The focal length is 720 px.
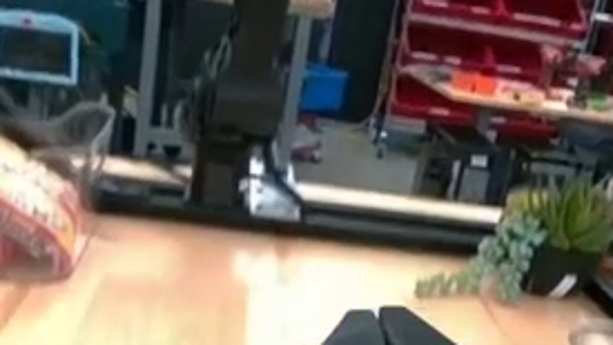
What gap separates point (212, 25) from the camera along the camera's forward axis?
3016mm

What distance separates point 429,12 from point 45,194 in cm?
361.0

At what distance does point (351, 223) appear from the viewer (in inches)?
28.41

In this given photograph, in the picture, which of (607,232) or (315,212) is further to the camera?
(315,212)

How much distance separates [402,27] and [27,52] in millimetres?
2225

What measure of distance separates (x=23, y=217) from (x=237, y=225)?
8.72 inches

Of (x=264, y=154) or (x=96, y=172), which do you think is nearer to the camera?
(x=96, y=172)

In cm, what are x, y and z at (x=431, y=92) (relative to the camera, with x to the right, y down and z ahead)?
(61.9, -39.4, 361.5)

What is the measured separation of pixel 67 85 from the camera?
8.474 feet

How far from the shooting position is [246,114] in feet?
2.17

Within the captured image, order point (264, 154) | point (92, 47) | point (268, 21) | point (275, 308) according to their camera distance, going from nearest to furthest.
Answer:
point (275, 308) → point (268, 21) → point (264, 154) → point (92, 47)

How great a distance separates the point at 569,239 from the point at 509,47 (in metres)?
3.47

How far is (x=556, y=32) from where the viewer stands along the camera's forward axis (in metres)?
3.82

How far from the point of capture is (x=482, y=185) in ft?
9.54

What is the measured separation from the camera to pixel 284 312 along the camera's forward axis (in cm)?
55.0

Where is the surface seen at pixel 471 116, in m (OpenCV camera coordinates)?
(0.733, -0.244, 3.233)

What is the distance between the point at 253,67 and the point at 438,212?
280mm

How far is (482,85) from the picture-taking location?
3087 millimetres

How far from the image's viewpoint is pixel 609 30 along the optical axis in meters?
4.06

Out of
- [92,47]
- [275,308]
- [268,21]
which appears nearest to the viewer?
[275,308]

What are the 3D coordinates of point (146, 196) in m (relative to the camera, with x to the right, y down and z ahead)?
(-0.155, 0.024, 0.694)

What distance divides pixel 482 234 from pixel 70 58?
83.11 inches

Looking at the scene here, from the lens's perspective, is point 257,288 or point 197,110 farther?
point 197,110
